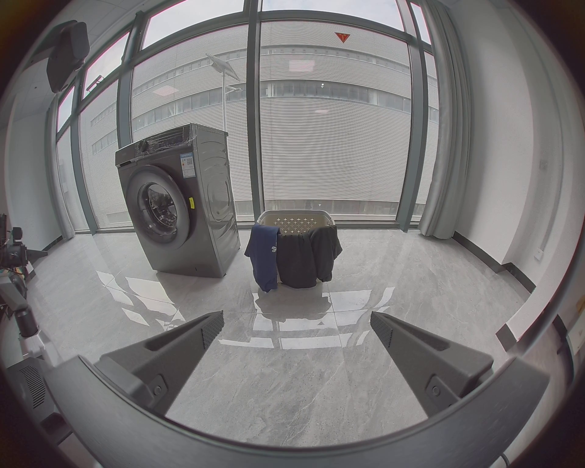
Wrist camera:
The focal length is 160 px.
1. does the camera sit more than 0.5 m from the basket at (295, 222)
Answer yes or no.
yes
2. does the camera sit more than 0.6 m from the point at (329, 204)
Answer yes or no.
yes
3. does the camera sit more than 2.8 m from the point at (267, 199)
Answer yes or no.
no
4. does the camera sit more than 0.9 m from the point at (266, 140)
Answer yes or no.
yes
